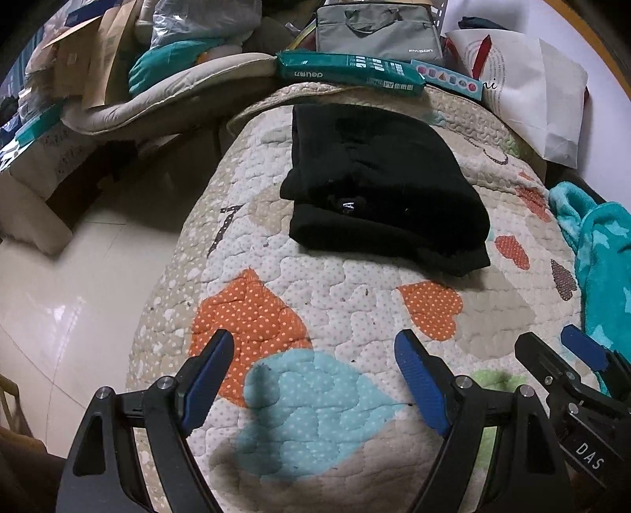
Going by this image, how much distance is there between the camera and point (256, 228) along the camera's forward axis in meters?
0.206

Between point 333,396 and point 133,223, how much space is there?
34.38 inches

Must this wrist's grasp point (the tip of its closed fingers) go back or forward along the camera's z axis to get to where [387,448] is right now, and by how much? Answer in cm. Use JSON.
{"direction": "back", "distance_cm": 2.0}

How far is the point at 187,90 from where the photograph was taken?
0.338 meters

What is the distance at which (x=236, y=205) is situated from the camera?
229mm

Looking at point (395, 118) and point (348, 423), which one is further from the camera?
point (395, 118)

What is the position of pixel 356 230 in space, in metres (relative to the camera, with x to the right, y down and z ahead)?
(0.031, -0.026, 0.175)

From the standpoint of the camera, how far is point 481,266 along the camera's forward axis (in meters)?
0.173

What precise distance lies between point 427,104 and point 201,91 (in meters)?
0.497

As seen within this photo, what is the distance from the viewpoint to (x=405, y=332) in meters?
0.110

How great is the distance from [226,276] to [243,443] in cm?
12.1

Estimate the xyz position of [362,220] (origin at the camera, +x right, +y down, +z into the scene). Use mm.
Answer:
(35, -33, 174)

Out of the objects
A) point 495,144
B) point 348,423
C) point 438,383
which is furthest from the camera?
point 495,144

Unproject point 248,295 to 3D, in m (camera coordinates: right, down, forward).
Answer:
(-0.047, 0.021, 0.168)

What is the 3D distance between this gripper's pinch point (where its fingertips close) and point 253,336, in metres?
0.046

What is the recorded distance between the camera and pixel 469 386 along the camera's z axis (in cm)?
6.7

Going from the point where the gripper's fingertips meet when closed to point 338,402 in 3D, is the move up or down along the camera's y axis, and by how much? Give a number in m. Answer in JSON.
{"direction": "down", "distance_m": 0.047}

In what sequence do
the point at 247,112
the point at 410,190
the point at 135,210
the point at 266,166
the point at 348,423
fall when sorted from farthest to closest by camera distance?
the point at 135,210 → the point at 247,112 → the point at 266,166 → the point at 410,190 → the point at 348,423

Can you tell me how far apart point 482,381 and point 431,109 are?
1.844 ft

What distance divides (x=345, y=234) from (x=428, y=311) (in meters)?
0.088

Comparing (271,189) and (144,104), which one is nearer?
(271,189)

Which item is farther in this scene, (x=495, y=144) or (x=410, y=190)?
(x=495, y=144)

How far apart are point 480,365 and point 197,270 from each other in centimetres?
24.6

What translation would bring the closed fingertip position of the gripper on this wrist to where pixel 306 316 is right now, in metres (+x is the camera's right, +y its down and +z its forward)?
(-0.005, -0.001, 0.029)

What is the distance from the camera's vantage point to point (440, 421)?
0.061 meters

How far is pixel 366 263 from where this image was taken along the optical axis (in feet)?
0.624

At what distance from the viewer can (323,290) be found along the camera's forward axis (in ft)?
0.567
